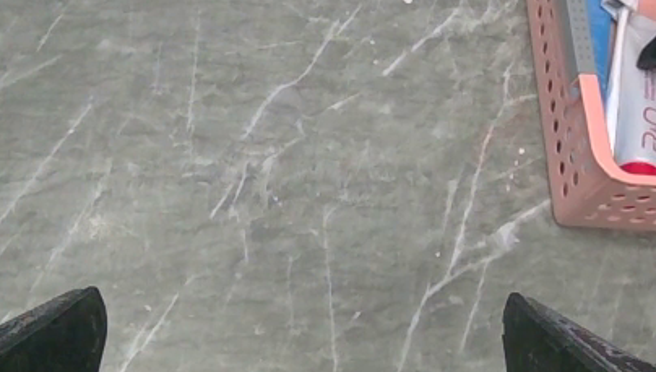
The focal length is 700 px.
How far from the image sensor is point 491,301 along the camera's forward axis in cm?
40.9

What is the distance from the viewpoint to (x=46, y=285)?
37.7 centimetres

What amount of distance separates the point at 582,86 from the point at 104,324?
307 millimetres

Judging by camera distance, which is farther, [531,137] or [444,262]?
[531,137]

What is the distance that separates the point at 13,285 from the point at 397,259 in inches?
8.41

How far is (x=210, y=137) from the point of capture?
42.9cm

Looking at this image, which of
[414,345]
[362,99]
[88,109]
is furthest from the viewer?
[362,99]

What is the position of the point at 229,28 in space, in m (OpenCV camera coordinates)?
(-0.064, -0.102, 0.465)

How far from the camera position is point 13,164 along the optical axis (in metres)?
0.403

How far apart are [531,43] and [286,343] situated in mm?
267

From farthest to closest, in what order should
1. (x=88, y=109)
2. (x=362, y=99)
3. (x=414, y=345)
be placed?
(x=362, y=99) → (x=88, y=109) → (x=414, y=345)

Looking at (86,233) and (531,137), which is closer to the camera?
(86,233)

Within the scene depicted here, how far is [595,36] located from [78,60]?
0.338 meters

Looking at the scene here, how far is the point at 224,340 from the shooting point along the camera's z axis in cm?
37.8

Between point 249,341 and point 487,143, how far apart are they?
0.199 m

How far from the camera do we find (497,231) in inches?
16.91

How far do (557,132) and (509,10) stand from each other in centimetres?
12.1

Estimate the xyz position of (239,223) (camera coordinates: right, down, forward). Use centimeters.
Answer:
(-5.1, 2.2, 40.8)

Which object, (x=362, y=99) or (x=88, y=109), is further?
(x=362, y=99)

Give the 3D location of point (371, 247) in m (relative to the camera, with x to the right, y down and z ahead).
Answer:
(0.025, 0.037, 0.413)

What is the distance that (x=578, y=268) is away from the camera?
427mm

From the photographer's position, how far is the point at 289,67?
45.9cm

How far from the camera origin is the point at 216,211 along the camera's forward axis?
40.9 cm
